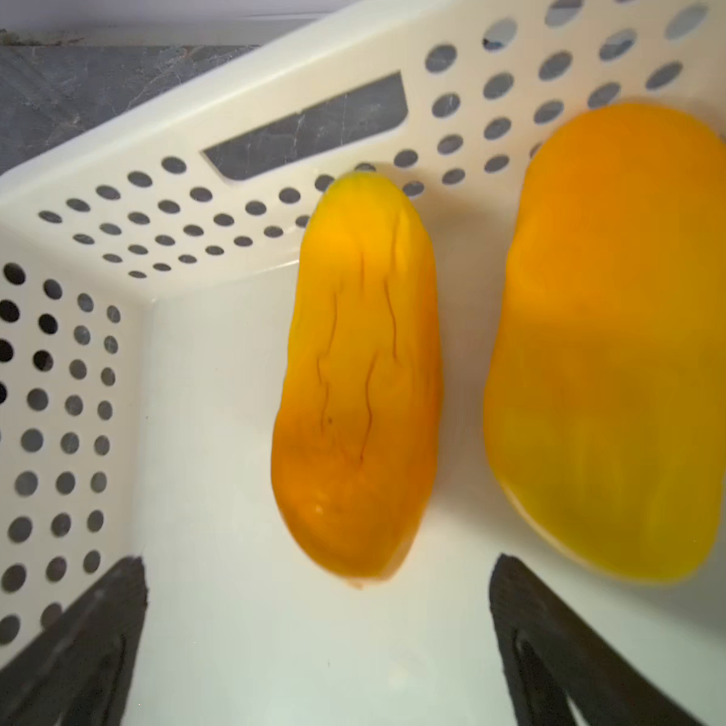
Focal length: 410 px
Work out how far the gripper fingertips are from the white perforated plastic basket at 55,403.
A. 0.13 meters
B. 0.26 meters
A.
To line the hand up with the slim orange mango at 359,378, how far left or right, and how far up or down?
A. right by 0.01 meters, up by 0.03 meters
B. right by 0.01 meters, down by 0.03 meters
A.
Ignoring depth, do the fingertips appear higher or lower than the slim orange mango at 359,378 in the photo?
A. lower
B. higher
A.
